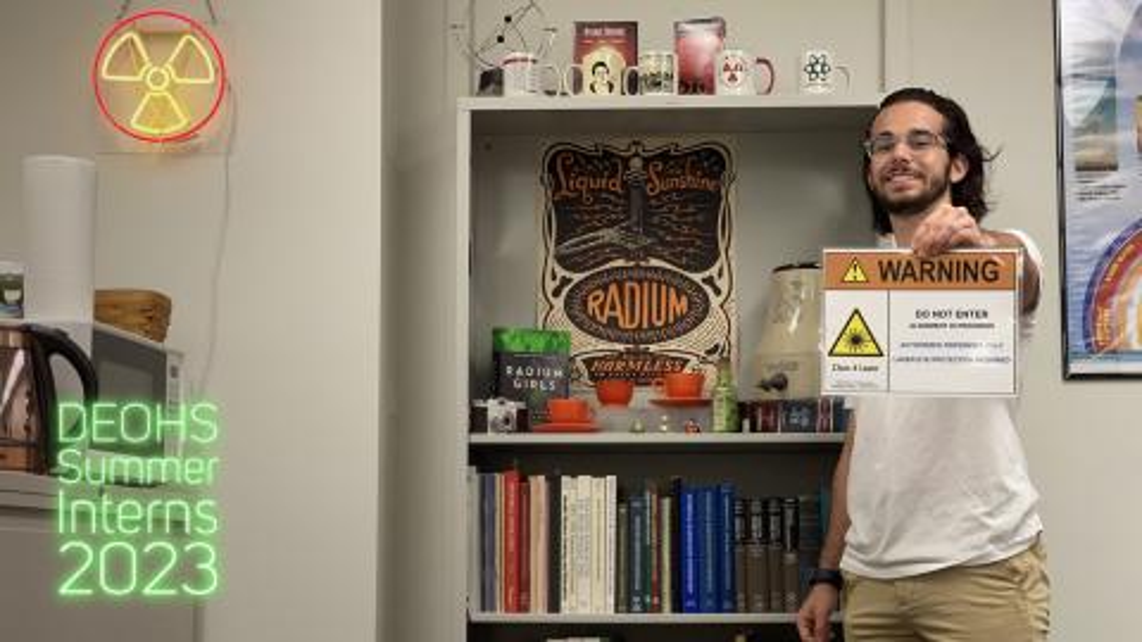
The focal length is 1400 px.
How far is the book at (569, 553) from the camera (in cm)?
289.5
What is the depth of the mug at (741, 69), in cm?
297.1
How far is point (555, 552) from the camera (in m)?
2.91
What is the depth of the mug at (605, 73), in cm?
300.8
